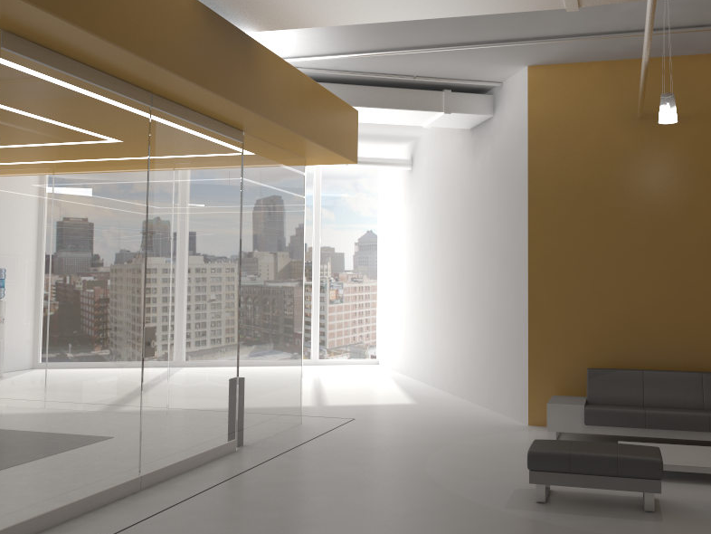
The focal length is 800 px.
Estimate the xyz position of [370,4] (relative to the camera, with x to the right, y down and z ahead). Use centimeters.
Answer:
(13, -219, 664)

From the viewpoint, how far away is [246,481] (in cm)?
698

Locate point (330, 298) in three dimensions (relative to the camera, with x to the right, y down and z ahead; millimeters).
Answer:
(-539, 679, 17620)

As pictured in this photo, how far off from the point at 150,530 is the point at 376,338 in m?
12.4

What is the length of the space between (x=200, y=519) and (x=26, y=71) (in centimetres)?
332

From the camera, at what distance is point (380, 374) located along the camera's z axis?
15.8 metres

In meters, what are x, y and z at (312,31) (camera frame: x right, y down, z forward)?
(-0.48, -2.61, 8.82)

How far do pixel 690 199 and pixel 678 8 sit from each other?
2.45 metres

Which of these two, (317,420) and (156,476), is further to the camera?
(317,420)

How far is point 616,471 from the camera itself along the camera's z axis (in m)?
6.08

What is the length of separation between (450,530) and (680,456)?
293cm

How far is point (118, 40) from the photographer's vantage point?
5.48 meters

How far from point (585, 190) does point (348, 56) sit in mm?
3327

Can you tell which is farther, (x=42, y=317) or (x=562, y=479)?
(x=562, y=479)

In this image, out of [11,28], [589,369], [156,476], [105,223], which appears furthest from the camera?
[589,369]

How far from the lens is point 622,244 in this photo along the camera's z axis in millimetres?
9591

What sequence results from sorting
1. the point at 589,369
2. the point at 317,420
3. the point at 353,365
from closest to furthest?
the point at 589,369
the point at 317,420
the point at 353,365

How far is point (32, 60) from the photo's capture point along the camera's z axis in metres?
5.42

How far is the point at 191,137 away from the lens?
7.40 m

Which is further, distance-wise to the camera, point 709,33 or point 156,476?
point 709,33

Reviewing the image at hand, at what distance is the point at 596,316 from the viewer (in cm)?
967

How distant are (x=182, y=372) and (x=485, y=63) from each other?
17.8 feet

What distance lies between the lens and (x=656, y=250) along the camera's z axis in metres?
9.47
